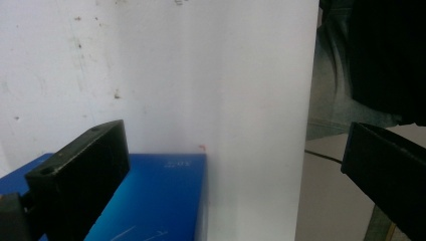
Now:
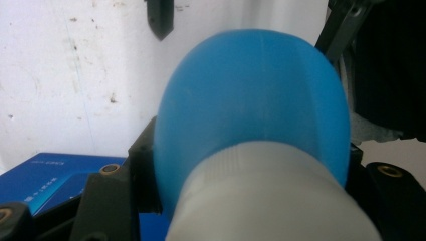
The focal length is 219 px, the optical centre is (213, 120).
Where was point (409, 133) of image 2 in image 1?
[408, 117]
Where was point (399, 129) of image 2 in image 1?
[397, 113]
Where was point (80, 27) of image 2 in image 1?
[84, 26]
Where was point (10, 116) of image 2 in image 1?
[16, 118]
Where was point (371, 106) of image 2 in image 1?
[368, 92]
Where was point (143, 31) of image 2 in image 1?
[144, 26]
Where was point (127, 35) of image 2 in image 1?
[129, 31]
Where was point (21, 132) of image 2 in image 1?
[27, 133]
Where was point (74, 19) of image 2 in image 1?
[78, 18]
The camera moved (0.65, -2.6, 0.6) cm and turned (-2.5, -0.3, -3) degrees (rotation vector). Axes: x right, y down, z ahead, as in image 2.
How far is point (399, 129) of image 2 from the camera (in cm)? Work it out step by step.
Match in image 1: (397, 113)
Lens distortion: small
With the camera's turn undone = (397, 113) rotated by (2.5, 0.3, 3) degrees = (400, 113)
Disparity in y = 113 − 129 = -16 px
Pixels from centre = 113 − 120 = -7 px
Depth = (focal length × move down − pixels from centre × move ahead) ÷ disparity = (219 × (-2.6) − (-7) × 0.6) ÷ (-16) = (-569.4 − (-4.2)) ÷ (-16) = -565.2 ÷ (-16) = 35.3 cm
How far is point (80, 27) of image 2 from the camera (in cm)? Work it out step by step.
Match in image 1: (84, 26)
Lens distortion: small
With the camera's turn undone = (84, 26) rotated by (2.5, 0.3, 3) degrees = (88, 8)
Disparity in y = 8 − 27 = -19 px
Pixels from centre = 8 − 120 = -112 px
Depth = (focal length × move down − pixels from centre × move ahead) ÷ disparity = (219 × (-2.6) − (-112) × 0.6) ÷ (-19) = (-569.4 − (-67.2)) ÷ (-19) = -502.2 ÷ (-19) = 26.4 cm
